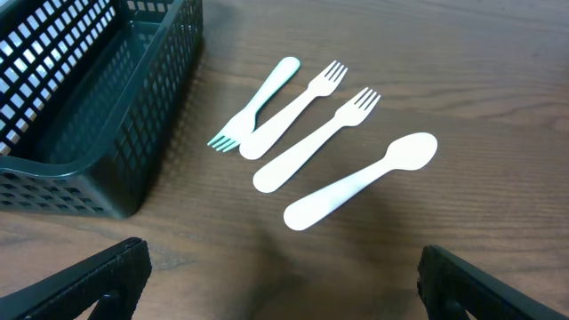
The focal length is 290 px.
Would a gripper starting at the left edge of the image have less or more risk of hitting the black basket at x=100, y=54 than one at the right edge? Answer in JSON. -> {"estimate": "more"}
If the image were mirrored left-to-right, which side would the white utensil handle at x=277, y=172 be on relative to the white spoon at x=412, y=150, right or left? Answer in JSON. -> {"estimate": "right"}
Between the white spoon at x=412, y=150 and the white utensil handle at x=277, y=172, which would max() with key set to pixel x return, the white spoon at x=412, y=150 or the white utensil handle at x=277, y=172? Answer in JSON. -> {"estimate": "the white spoon"}
